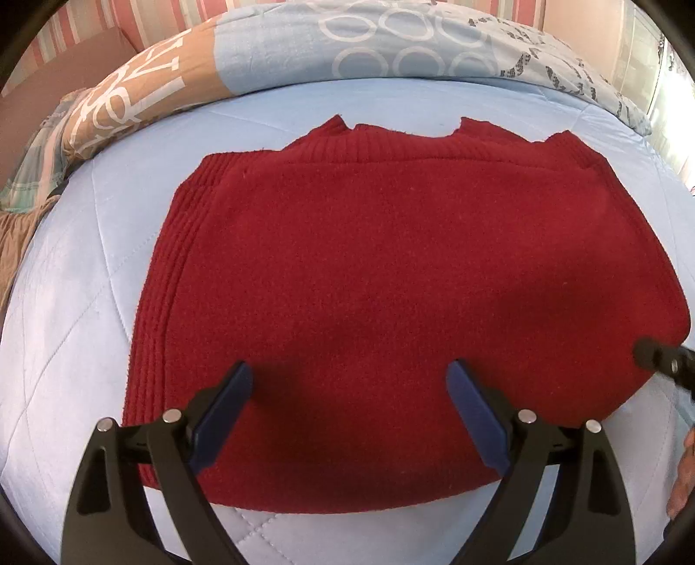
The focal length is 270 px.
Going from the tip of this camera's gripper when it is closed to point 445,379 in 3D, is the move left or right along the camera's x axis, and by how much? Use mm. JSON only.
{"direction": "right", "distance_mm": 43}

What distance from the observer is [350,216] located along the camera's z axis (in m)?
0.15

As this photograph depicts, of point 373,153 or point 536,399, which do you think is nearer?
point 536,399

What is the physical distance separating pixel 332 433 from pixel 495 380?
75 millimetres

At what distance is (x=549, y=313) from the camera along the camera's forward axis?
112 mm

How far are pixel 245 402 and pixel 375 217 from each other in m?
0.12

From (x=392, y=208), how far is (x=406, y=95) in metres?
0.28

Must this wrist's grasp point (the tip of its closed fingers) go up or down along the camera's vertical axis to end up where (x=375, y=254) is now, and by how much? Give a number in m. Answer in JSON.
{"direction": "up", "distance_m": 0.050}

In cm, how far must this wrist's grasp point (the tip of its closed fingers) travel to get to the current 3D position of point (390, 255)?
5.5

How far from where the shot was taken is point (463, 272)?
12.6 centimetres

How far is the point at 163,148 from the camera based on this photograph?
30.6cm

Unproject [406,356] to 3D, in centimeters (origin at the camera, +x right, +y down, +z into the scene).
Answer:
(2.5, 3.0, 11.1)

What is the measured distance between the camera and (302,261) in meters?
0.14

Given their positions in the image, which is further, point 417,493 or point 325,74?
point 325,74

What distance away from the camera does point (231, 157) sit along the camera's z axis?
0.20 meters

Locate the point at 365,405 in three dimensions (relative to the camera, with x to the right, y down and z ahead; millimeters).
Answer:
(8, 50, 103)

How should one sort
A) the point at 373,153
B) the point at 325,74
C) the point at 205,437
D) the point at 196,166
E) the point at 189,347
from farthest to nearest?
the point at 325,74 > the point at 196,166 > the point at 373,153 > the point at 189,347 > the point at 205,437

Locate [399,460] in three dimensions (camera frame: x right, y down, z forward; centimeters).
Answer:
(2.1, 7.2, 9.2)

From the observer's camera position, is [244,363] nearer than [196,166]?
Yes

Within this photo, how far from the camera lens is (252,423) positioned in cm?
10.2

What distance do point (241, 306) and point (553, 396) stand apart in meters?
0.16

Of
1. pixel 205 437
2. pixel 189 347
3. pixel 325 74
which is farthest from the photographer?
pixel 325 74

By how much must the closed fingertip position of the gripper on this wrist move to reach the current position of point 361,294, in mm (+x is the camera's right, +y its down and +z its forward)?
(7, -31, -6)

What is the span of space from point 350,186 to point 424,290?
0.08m

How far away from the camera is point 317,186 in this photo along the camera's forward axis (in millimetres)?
163

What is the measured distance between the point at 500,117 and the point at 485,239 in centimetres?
28.1

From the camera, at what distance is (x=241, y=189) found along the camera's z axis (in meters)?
0.17
